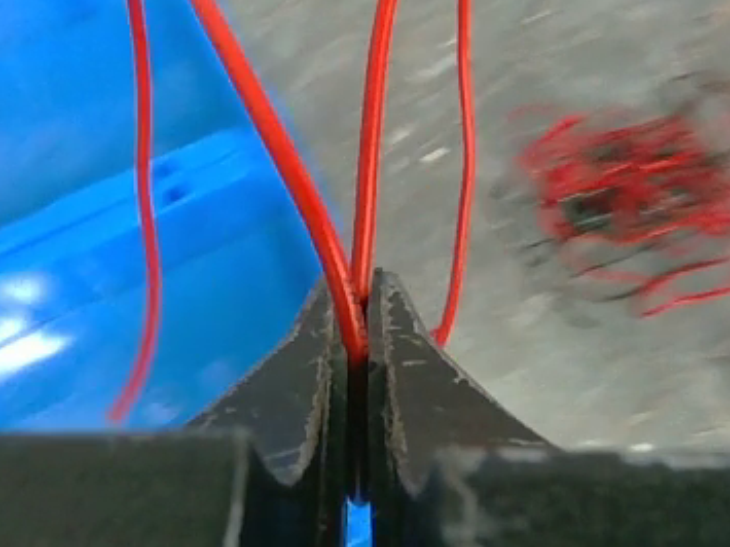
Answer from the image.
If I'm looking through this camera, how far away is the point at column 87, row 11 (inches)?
17.3
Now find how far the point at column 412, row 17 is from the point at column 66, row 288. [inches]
10.1
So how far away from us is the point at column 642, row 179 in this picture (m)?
0.488
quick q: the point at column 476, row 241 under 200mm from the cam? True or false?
False
